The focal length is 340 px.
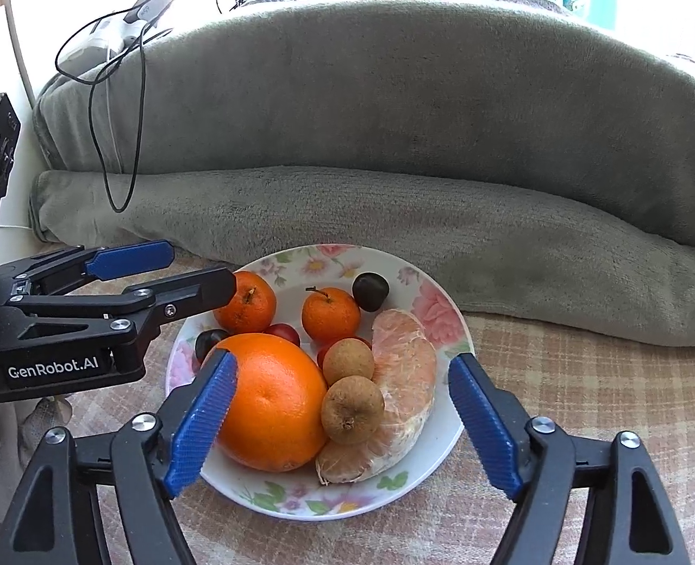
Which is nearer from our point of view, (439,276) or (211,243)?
(439,276)

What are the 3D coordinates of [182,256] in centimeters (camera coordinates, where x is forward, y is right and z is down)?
(30.1, -16.2, -2.5)

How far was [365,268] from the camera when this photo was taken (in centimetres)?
23.1

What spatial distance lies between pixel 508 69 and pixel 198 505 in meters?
0.315

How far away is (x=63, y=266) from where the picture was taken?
13.3cm

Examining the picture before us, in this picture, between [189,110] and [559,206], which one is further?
[189,110]

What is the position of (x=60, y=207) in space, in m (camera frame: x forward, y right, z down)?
(0.313, -0.379, -0.094)

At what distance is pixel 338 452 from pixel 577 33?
26.1 centimetres

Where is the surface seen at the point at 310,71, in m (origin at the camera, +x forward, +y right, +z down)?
(0.189, -0.024, -0.139)

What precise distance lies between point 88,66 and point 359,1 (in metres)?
0.339

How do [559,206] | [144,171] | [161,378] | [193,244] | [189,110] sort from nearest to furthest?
[559,206], [161,378], [189,110], [193,244], [144,171]

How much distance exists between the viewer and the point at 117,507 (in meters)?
0.141

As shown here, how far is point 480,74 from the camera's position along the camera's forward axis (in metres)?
0.159

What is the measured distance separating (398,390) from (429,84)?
17.5cm

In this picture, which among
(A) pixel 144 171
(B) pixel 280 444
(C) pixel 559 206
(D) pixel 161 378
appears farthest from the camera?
(A) pixel 144 171

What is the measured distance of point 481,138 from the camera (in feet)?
0.622

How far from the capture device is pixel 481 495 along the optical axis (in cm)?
14.7

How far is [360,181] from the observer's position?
0.730 ft

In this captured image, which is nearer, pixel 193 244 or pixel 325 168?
pixel 325 168

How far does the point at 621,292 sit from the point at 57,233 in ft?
1.993

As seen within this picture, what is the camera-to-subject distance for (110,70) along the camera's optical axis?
0.700ft

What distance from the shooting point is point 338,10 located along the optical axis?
156 millimetres

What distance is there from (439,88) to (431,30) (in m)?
0.038
